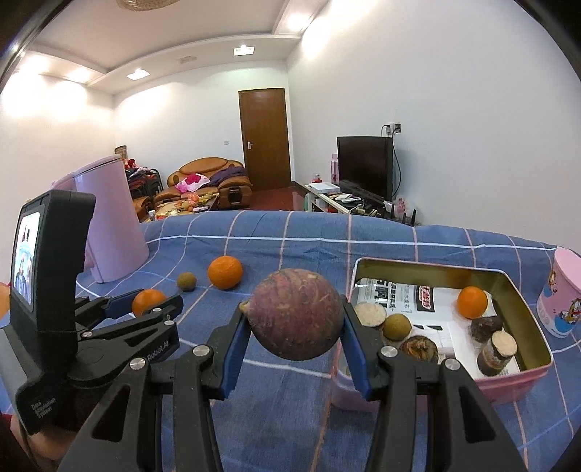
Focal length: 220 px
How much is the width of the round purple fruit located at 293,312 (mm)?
Measured across, the round purple fruit located at 293,312 comes to 42 mm.
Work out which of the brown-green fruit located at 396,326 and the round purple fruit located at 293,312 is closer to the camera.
For the brown-green fruit located at 396,326 versus the round purple fruit located at 293,312, closer to the camera is the round purple fruit.
